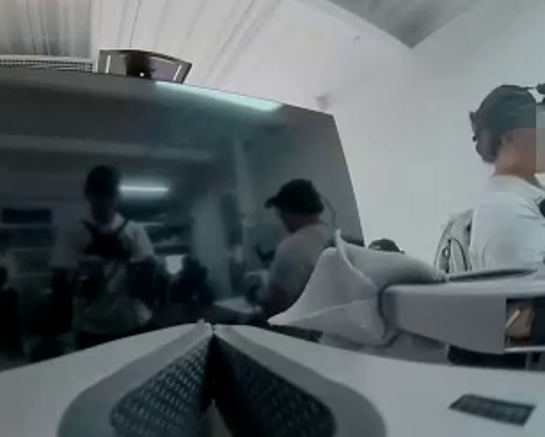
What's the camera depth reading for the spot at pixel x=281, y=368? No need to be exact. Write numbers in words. eight centimetres
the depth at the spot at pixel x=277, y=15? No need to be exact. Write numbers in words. two hundred four centimetres
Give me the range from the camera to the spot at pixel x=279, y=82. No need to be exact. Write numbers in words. three hundred fifteen centimetres
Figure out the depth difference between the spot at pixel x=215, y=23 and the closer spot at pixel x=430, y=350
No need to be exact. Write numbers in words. one hundred eighty-six centimetres
